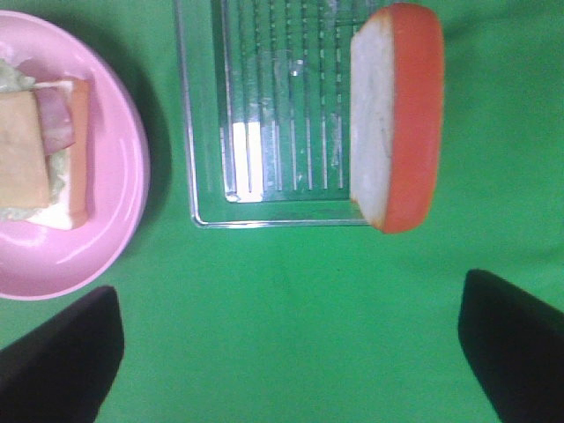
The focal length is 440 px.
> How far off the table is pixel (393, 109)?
5 in
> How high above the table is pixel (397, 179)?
5 in
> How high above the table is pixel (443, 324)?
0 in
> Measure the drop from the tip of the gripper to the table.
8 in
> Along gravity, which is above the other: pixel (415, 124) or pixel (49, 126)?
pixel (415, 124)
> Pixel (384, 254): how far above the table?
0 in
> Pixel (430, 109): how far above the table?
5 in
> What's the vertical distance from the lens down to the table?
12 in
